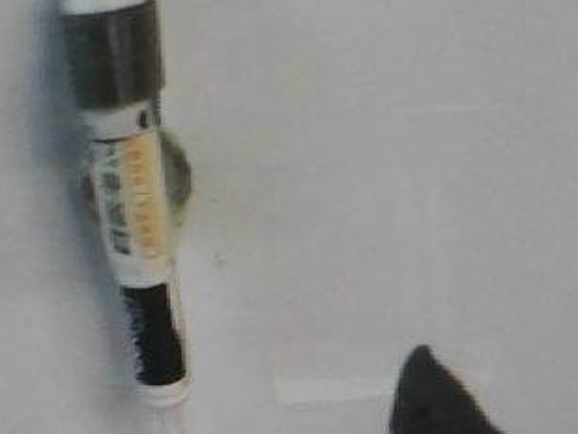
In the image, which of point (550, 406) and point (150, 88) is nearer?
point (150, 88)

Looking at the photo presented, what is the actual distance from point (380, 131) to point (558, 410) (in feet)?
0.37

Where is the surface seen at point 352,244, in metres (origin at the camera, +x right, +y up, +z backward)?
(0.018, -0.008, -0.264)

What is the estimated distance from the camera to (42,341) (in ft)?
0.84

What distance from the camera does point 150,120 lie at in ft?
0.70

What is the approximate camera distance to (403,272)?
270 mm

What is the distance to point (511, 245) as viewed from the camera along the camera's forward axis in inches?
10.78

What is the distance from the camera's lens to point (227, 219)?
0.830ft

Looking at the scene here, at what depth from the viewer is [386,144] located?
0.25 m

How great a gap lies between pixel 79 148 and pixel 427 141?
3.69 inches

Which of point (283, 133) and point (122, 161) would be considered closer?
point (122, 161)

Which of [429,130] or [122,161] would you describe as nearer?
[122,161]

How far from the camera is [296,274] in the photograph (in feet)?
0.86

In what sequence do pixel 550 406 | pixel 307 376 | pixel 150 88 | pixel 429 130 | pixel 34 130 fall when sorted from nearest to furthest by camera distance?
1. pixel 150 88
2. pixel 34 130
3. pixel 429 130
4. pixel 307 376
5. pixel 550 406

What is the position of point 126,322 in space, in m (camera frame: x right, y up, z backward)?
(-0.046, -0.030, -0.259)

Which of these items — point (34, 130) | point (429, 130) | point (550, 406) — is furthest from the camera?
point (550, 406)

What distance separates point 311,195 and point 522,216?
6.1 cm

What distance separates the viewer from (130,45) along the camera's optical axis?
20.3cm

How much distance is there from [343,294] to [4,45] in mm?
118

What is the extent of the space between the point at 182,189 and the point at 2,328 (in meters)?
0.07

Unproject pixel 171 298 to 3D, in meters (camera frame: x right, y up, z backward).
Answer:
(-0.030, -0.021, -0.232)

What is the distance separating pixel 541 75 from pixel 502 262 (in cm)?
5.5

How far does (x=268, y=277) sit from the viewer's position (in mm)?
262
